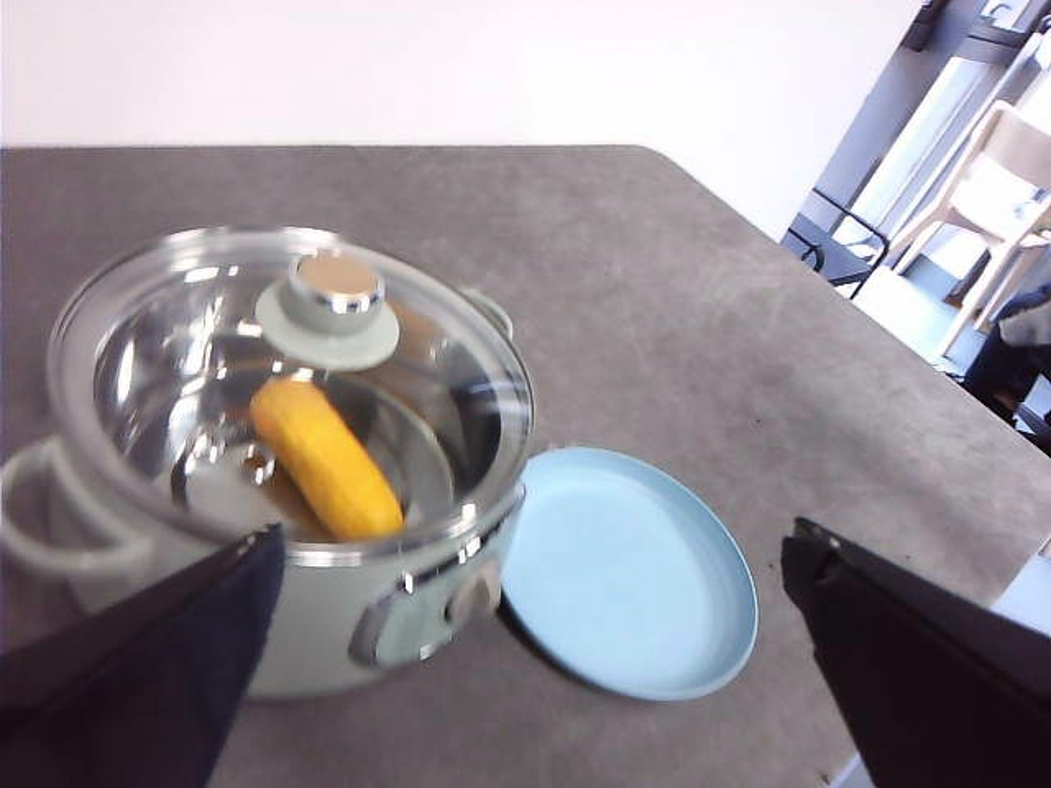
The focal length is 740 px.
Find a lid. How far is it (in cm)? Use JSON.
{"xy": [161, 352], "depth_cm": 42.5}
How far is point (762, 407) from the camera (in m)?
0.759
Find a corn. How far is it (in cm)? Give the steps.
Location: (340, 483)
Endpoints: (295, 483), (357, 439)
Size in the image = √((357 − 295)² + (483 − 439)²) = 76 px
Real size ≈ 4.1 cm
Distance = focal length × real size / size in the image = 740 × 4.1 / 76 = 39.9 cm
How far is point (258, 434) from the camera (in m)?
0.448
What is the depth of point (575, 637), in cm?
47.6
